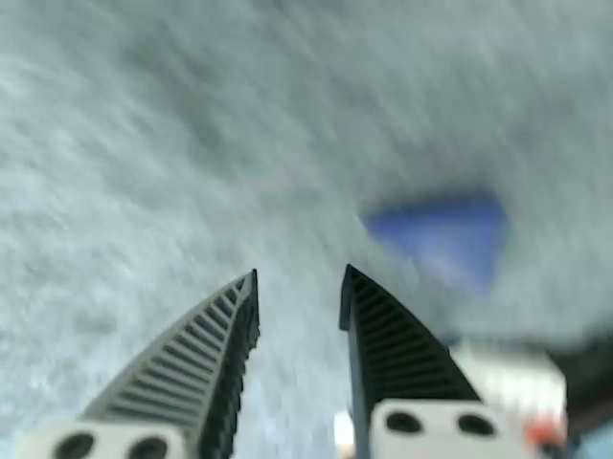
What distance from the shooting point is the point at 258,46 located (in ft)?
0.391

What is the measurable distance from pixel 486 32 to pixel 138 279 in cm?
14.1

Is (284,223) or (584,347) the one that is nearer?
(284,223)

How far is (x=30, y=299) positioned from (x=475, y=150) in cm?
16.8

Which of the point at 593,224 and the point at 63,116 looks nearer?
the point at 63,116

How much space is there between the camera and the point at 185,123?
0.424 feet

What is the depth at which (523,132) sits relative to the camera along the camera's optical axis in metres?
0.143

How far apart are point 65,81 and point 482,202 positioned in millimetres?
139

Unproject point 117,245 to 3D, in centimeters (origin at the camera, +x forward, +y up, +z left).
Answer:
(15.1, -0.5, 6.5)

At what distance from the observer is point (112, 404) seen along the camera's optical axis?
0.259 ft

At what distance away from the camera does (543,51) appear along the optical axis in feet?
0.422

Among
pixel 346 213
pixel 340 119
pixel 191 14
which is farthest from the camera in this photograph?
pixel 346 213

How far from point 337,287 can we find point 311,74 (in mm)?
84

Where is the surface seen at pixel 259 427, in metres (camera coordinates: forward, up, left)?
(0.219, -0.100, 0.023)

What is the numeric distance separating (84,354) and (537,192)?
188 mm

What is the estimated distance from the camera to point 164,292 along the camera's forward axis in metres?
0.165

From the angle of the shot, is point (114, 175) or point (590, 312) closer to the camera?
point (114, 175)

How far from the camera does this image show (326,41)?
12.0cm

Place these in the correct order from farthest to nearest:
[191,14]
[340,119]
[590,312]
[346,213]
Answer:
[590,312] → [346,213] → [340,119] → [191,14]

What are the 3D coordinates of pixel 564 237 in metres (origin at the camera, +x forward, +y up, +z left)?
(0.171, -0.003, -0.102)

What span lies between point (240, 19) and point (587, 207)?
141 millimetres

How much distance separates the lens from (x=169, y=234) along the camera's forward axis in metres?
0.151

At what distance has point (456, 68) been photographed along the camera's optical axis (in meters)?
0.129
